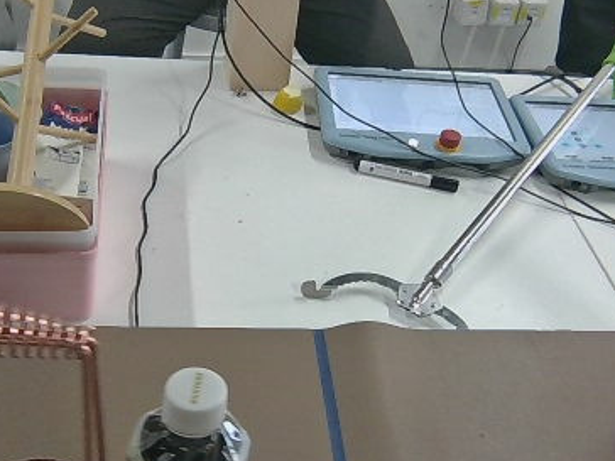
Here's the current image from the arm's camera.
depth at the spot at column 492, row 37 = 270.7 cm
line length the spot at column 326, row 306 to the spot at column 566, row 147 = 49.0 cm
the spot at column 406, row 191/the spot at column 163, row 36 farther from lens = the spot at column 163, row 36
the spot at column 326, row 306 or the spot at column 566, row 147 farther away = the spot at column 566, row 147
